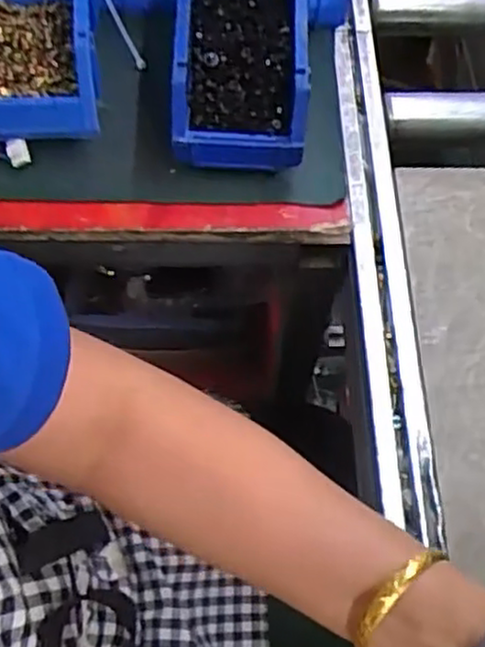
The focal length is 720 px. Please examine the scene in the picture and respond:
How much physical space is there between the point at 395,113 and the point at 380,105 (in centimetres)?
2.2

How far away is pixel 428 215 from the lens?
59.8 centimetres

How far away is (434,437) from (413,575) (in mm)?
206

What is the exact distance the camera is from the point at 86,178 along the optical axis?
0.586 metres

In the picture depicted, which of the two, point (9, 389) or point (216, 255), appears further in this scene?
point (216, 255)

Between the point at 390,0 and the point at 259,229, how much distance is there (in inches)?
14.15

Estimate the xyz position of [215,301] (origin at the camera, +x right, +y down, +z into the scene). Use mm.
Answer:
(-30, -25, 837)

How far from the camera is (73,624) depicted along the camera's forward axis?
18.42 inches

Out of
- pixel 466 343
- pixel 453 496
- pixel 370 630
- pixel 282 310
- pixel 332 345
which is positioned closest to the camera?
pixel 370 630

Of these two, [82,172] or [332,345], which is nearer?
[82,172]

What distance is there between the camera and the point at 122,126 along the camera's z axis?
61.1 cm

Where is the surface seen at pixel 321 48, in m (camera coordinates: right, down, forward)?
(0.072, -0.248, 0.669)

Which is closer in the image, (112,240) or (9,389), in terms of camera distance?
(9,389)

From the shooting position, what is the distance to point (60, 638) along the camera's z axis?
1.504 feet

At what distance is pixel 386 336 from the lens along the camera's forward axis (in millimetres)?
553

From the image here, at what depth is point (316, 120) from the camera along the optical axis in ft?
2.048

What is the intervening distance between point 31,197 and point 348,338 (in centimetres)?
72.6

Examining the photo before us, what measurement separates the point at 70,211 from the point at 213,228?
0.362 ft

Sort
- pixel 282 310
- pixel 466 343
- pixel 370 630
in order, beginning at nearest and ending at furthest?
pixel 370 630
pixel 466 343
pixel 282 310

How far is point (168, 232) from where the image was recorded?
566 millimetres

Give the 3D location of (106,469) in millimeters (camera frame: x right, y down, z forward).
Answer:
(-70, 76, 373)

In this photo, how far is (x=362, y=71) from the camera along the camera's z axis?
684 mm

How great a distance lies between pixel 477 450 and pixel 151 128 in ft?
1.202
